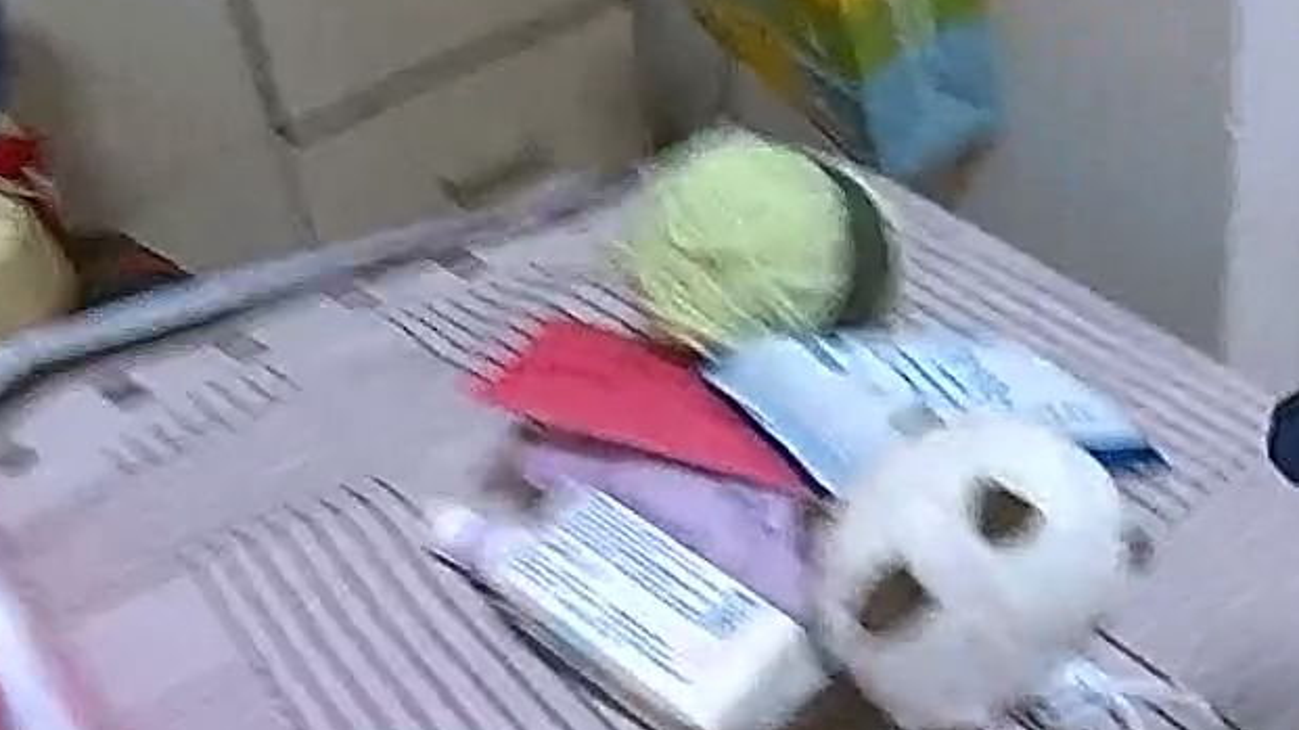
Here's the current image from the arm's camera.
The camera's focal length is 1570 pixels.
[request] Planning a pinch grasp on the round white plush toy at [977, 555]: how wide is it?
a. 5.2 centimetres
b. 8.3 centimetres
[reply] b
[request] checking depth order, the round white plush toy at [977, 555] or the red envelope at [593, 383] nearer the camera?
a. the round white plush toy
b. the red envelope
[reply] a
